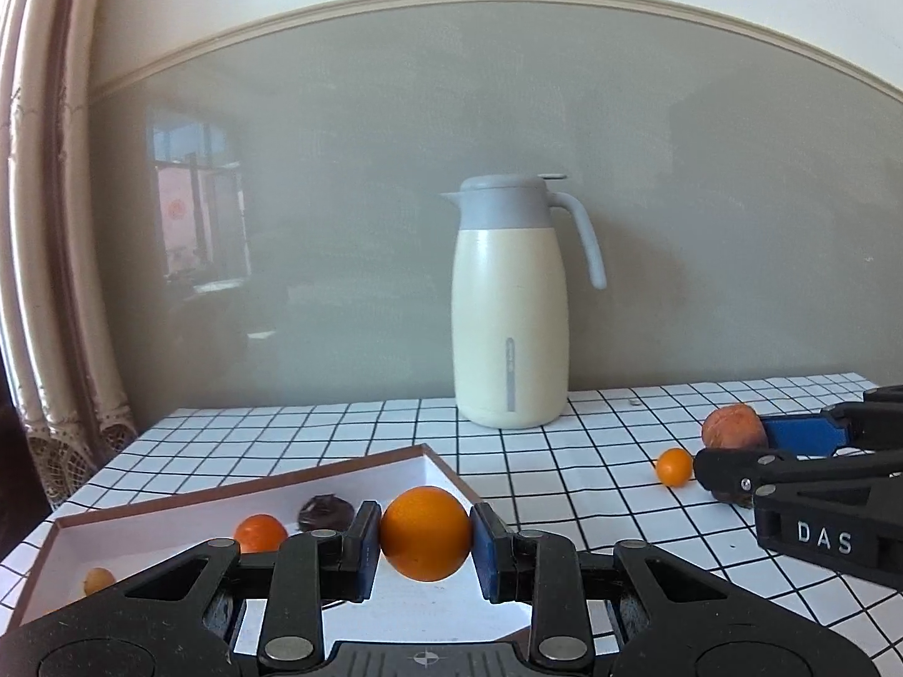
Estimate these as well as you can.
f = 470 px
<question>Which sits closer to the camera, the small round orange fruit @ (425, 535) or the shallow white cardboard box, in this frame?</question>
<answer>the small round orange fruit</answer>
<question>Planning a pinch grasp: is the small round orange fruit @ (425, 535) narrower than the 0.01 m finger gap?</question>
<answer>no</answer>
